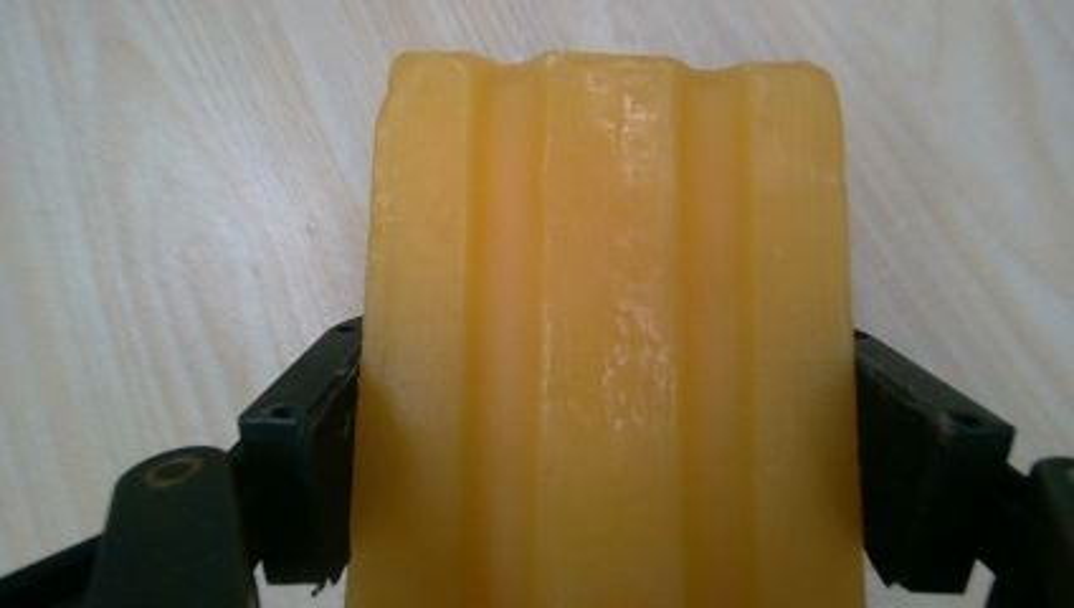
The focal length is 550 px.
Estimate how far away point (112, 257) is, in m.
0.120
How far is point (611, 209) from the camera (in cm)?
6.8
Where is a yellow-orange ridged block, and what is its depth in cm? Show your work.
Pixel: (609, 330)
Opposite edges: (363, 330), (849, 330)
Apparent size = 849 − 363 = 486 px
Physical size ≈ 6.3 cm
Depth = focal length × physical size ÷ apparent size = 550 × 6.3 ÷ 486 = 7.1 cm
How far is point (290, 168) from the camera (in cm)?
12.3
